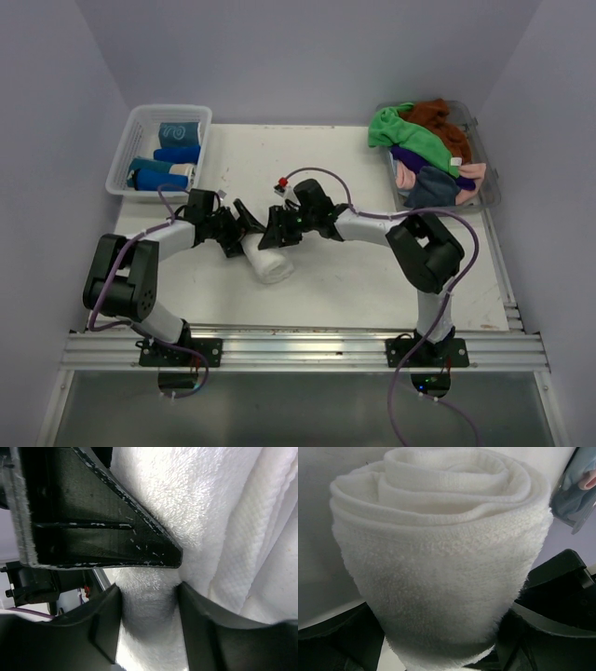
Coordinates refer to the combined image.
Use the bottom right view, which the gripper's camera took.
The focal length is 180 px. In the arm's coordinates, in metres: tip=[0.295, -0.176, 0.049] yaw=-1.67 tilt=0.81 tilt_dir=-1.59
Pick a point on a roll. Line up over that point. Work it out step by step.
Roll: pixel (437, 554)
Where the gripper would land: (409, 565)
Offset right in the picture ≈ -0.030 m (measured parallel to the ground, though from here the point appears right of the landing spot)
Offset up in the picture ≈ 0.081 m
Picture right, in the arm's axes = (cos(yaw), sin(yaw)) = (cos(-1.67), sin(-1.67)) = (-0.099, -0.995)
Picture up, in the arm's axes = (-sin(yaw), cos(yaw)) = (0.995, -0.099)
Move = offset right × picture right + offset up × picture up = -0.030 × (-0.099, -0.995) + 0.081 × (0.995, -0.099) = (0.084, 0.022) m
Goal = tip + move = (0.295, -0.176) + (0.084, 0.022) = (0.379, -0.154) m
Length of the move = √(0.084² + 0.022²) = 0.087 m
Already lined up (within 0.02 m)? 0.087 ≥ 0.02, so no
